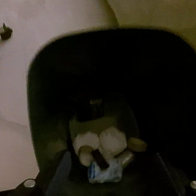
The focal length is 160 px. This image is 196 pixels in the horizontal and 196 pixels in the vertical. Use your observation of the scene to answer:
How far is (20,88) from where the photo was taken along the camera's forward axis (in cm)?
43.4

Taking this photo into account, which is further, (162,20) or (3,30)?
(3,30)

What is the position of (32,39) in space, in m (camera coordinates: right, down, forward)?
(-0.233, -0.209, 0.491)

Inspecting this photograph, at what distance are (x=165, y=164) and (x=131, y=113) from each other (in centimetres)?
32.8

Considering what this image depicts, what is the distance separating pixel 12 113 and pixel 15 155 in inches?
4.86

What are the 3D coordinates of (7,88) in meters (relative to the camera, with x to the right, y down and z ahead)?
(-0.281, -0.033, 0.429)

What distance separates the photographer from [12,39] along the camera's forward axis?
486mm

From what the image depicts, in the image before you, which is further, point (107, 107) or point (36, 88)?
point (107, 107)

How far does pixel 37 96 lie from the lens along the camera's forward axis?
15.5 cm

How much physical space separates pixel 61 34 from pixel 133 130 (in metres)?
0.391

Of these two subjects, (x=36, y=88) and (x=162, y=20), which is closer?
(x=36, y=88)

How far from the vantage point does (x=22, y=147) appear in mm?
386

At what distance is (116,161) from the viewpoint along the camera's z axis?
336 mm

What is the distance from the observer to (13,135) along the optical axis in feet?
1.288

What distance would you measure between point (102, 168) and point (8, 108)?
1.044 feet

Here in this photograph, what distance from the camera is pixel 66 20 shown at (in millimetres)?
530

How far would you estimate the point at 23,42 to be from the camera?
0.485 m
